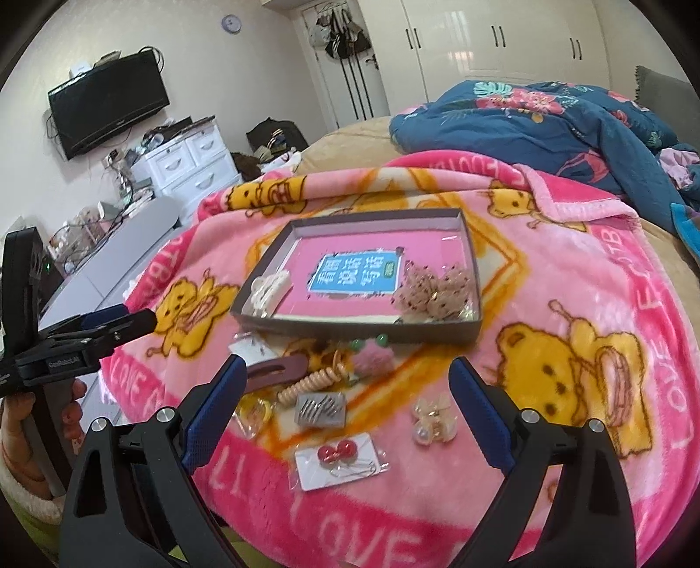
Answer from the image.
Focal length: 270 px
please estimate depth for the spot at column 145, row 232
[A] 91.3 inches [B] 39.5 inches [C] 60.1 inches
B
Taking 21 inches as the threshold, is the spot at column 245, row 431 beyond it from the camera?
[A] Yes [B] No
B
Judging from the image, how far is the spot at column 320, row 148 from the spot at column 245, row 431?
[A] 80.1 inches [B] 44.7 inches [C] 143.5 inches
B
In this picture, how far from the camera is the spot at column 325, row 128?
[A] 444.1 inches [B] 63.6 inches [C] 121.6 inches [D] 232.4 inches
C
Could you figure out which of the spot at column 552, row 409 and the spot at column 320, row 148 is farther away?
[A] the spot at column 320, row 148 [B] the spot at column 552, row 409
A
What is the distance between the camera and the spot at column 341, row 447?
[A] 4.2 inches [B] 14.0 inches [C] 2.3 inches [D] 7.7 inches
D
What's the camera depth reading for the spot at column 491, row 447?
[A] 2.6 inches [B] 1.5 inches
A
